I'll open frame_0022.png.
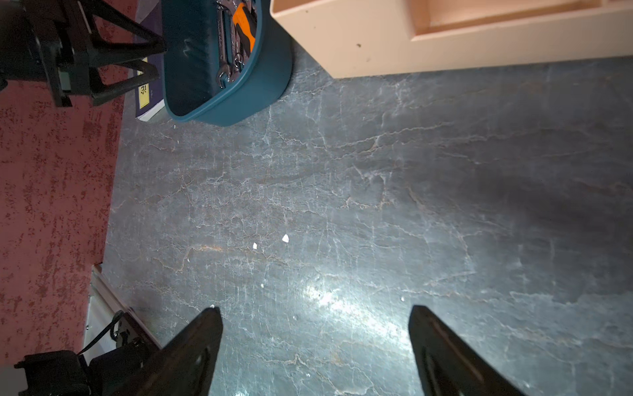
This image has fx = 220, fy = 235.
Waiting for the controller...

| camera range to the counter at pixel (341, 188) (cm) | 21.9 |
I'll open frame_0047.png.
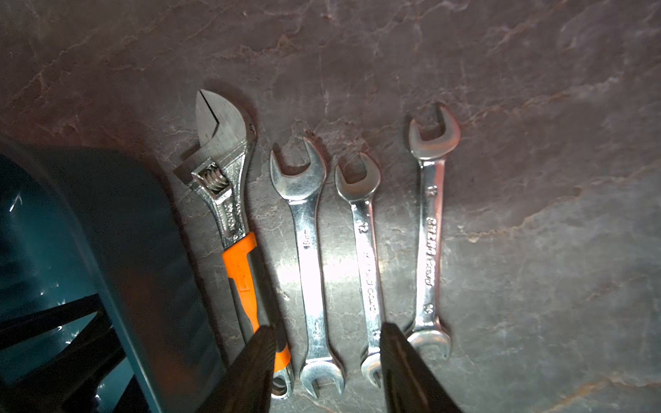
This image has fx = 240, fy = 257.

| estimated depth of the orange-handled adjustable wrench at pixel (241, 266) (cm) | 15.5 |
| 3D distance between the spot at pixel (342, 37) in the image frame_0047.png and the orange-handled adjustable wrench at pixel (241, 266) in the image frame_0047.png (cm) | 13.9 |
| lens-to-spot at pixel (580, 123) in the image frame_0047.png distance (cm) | 12.7 |
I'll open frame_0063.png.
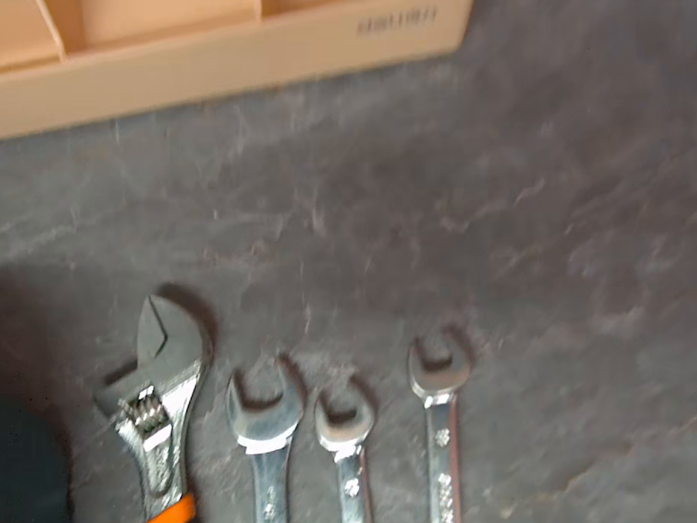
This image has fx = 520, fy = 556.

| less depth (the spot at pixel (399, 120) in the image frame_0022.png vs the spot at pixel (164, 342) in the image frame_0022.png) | spot at pixel (399, 120) in the image frame_0022.png |
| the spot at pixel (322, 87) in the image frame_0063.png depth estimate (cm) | 25.4 |
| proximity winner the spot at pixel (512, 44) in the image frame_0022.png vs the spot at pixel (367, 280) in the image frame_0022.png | spot at pixel (512, 44) in the image frame_0022.png |
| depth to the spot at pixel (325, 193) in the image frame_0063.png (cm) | 24.4 |
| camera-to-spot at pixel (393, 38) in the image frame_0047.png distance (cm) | 12.7 |
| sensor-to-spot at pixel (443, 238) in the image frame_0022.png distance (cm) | 17.4 |
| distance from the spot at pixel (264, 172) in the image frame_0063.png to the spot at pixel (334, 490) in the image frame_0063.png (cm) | 13.9 |
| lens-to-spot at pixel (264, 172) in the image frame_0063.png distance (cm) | 24.8 |
